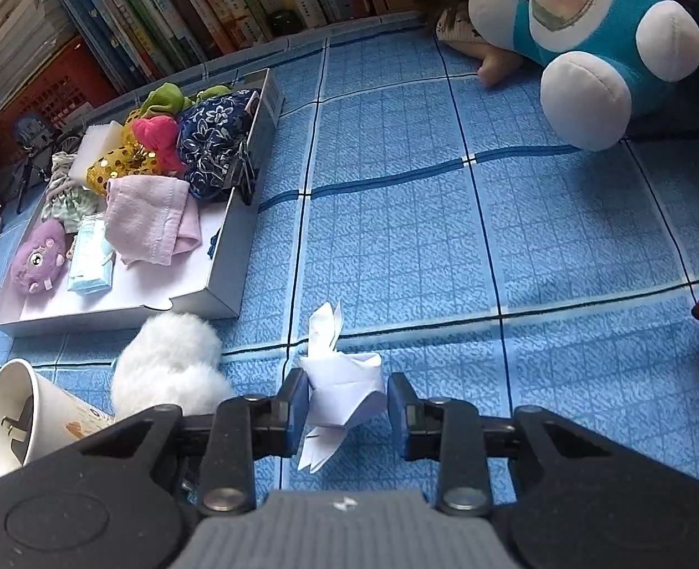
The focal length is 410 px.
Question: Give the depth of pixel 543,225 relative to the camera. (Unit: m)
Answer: 0.207 m

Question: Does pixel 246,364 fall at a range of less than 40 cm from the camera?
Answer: yes

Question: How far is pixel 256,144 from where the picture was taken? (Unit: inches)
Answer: 11.3 in

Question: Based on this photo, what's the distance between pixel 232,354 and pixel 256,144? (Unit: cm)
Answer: 15.3 cm

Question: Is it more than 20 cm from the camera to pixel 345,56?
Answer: yes

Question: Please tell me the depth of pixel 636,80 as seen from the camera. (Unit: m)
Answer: 0.158 m

